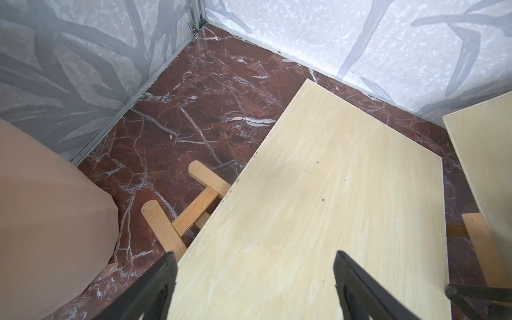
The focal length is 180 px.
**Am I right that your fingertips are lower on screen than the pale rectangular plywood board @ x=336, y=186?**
Yes.

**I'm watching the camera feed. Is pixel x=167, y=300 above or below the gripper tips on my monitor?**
Below.

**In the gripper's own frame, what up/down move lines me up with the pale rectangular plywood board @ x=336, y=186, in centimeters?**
Down 6.6 centimeters.

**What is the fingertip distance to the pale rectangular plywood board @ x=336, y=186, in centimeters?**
Roughly 21.2 centimeters.

